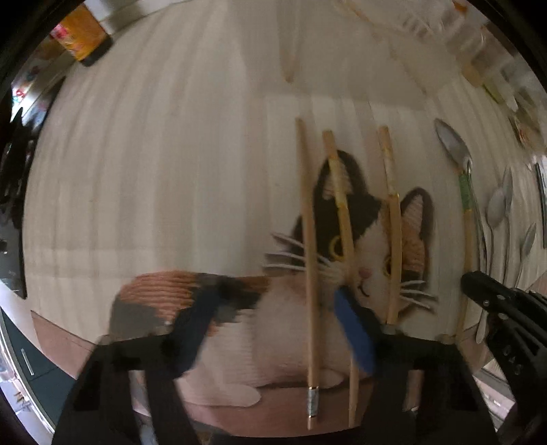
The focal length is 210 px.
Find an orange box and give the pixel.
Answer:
[85,34]

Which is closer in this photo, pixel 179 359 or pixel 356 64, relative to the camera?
pixel 179 359

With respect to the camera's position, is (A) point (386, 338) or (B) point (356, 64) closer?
(A) point (386, 338)

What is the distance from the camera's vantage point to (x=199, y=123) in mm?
129

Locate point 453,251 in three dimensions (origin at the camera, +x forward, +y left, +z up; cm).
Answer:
(12.2, -14.2, -1.5)

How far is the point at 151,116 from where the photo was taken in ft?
0.428

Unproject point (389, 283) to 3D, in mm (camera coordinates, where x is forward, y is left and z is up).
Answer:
(121, -76, -34)

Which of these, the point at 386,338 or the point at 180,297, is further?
the point at 180,297

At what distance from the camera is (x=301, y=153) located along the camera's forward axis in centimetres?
12.7

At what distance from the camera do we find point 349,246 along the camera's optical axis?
121mm

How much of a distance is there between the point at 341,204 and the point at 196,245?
93 mm

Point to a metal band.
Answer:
(312, 402)

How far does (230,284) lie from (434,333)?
16.5cm

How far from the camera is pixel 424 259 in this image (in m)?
0.122

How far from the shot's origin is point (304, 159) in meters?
0.127

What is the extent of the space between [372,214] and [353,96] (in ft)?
0.308

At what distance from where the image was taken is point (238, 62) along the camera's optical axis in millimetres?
132

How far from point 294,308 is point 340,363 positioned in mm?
55

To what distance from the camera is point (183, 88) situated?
0.131 m
